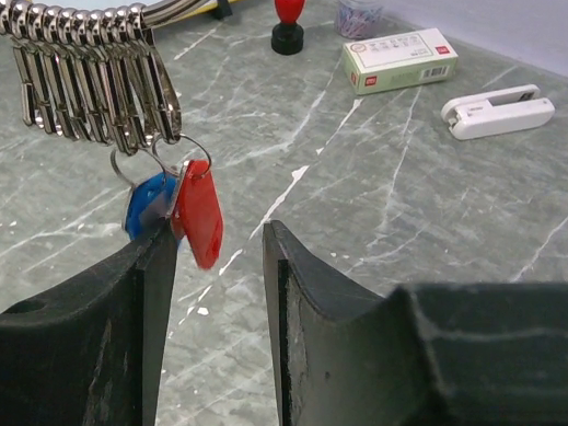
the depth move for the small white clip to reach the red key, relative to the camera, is closer
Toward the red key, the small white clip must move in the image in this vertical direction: down.
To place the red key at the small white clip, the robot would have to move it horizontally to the right in the image.
